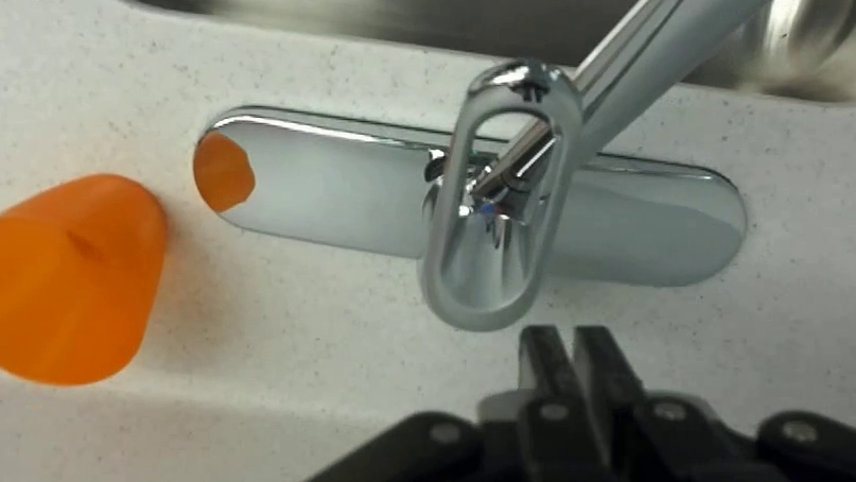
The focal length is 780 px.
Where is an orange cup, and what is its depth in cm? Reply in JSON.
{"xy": [50, 271], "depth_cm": 36.3}
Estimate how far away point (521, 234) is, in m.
0.296
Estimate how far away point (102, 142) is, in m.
0.358
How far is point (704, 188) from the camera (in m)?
0.355
